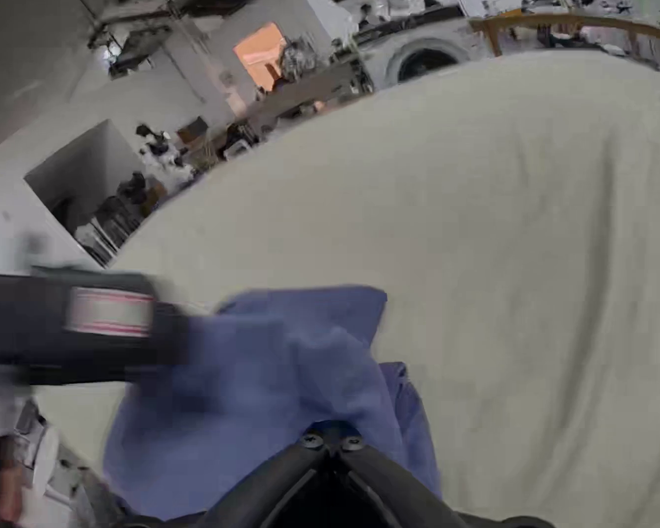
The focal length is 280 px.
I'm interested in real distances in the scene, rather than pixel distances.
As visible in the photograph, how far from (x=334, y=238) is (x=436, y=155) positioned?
17.1 cm

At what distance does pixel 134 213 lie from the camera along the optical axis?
4309mm

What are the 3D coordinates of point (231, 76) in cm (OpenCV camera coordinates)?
(-224.3, -442.3, 542.5)

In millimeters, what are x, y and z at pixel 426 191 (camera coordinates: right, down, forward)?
(96, -75, 268)

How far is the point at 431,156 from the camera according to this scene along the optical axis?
1.047ft

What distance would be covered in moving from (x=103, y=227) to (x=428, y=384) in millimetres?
5071

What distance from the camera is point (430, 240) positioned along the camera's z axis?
21.6cm

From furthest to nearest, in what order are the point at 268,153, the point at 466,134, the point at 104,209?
the point at 104,209 → the point at 268,153 → the point at 466,134

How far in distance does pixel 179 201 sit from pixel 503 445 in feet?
3.678

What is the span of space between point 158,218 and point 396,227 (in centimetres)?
103.1

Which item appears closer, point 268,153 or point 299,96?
point 268,153

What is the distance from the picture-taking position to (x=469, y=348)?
0.140 metres

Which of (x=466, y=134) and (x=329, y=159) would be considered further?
(x=329, y=159)

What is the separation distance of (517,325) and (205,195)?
82.4 centimetres

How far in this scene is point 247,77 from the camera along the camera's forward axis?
5470 mm

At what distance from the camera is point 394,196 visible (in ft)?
0.944

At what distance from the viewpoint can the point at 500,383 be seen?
0.387 ft

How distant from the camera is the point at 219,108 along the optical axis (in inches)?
211.86

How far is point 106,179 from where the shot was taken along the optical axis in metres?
4.551

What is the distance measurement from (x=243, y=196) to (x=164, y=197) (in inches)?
197.01

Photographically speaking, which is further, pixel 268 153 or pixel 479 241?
pixel 268 153

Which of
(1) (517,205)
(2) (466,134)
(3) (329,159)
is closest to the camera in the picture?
(1) (517,205)

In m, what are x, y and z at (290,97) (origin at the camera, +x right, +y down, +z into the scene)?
(-0.239, -1.022, 1.538)
